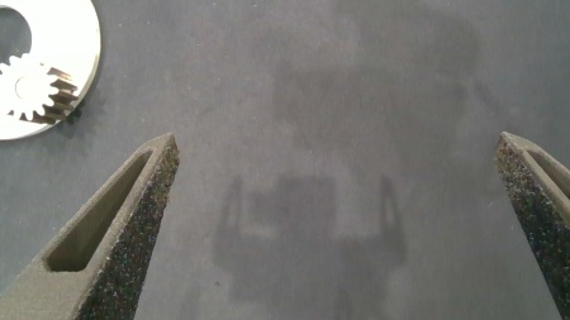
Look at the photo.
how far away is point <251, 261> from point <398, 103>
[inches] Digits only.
6.0
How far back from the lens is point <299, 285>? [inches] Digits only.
11.3
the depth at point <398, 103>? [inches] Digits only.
11.4
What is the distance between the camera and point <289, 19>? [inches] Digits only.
11.6
